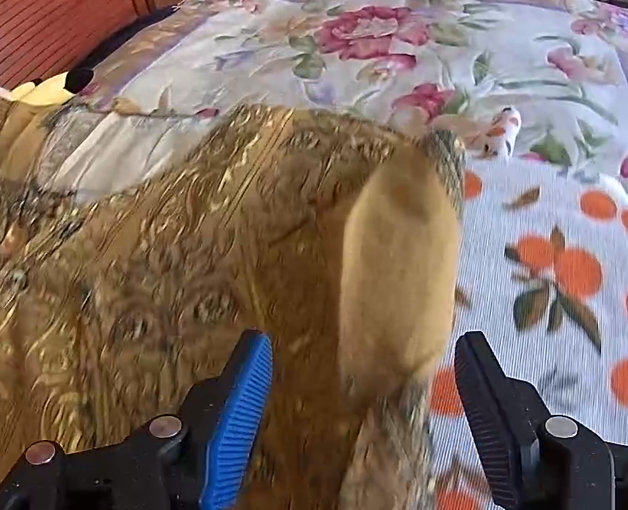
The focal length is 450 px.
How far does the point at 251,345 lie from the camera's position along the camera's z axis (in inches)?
4.32

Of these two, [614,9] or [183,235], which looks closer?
[183,235]

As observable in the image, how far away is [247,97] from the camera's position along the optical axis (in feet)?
2.564

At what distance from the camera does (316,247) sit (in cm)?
18.7

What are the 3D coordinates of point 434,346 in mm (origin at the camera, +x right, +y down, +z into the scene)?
(39, 31, 145)

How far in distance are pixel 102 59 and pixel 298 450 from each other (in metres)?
1.063

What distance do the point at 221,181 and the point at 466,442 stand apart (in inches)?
6.45

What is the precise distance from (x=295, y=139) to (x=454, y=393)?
15.0cm

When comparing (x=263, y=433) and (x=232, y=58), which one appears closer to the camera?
(x=263, y=433)

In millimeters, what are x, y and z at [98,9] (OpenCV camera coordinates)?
(-611, -644, 992)

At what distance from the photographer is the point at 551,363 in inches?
5.83

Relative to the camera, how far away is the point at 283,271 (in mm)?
183

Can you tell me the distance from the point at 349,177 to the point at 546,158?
0.480 meters

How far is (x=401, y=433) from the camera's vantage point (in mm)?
128

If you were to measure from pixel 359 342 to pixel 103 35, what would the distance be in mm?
1253

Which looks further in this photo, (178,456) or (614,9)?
(614,9)

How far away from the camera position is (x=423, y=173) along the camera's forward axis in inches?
7.30

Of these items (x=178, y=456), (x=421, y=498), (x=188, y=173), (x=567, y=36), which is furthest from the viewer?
(x=567, y=36)

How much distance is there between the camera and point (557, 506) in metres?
0.055

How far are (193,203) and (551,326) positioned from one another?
0.562ft

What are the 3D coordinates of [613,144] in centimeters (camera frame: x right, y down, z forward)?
(44.7, -16.2, 55.8)

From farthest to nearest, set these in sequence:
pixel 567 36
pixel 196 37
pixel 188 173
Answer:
pixel 196 37, pixel 567 36, pixel 188 173

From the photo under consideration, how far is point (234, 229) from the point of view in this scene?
0.663 feet
